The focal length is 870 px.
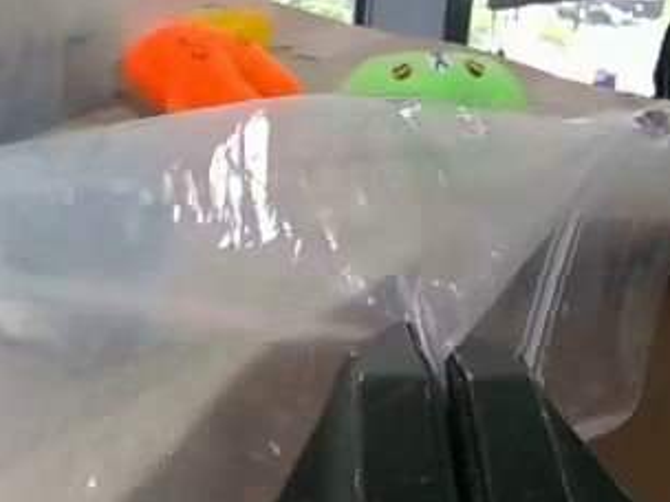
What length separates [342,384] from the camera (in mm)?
82

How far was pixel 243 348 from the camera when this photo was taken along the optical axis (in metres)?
0.106

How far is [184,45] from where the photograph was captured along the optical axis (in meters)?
0.419

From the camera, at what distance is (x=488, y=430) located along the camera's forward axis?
73 millimetres

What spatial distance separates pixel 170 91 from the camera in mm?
414

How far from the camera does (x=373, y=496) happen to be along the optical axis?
6.5 cm

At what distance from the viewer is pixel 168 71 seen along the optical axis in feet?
1.362

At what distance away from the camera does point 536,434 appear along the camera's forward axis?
0.073 meters

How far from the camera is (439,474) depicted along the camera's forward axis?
0.068 m
